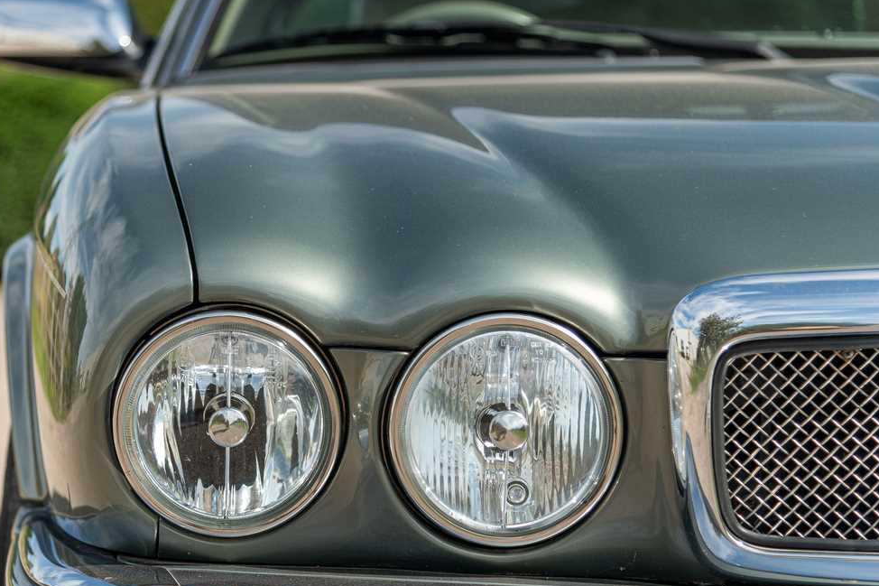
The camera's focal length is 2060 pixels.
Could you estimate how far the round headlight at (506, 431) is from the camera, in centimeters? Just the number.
149.1
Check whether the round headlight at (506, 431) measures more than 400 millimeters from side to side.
no
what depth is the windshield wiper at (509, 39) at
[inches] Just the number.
81.1
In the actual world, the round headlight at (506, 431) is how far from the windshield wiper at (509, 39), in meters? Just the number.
0.683
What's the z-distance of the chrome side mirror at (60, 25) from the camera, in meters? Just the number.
2.188
